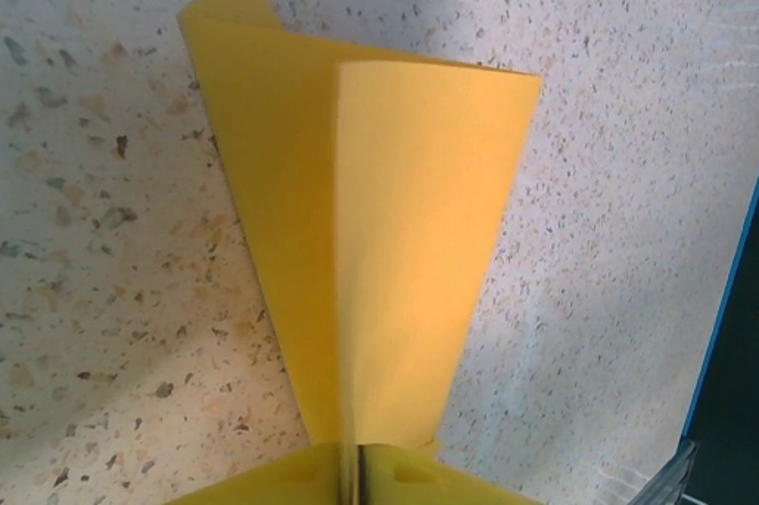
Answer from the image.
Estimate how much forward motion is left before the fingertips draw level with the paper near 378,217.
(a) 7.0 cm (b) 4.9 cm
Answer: (b) 4.9 cm
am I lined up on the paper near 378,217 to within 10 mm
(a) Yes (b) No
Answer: (b) No
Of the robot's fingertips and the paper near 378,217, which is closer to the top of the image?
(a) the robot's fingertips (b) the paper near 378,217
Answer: (b) the paper near 378,217
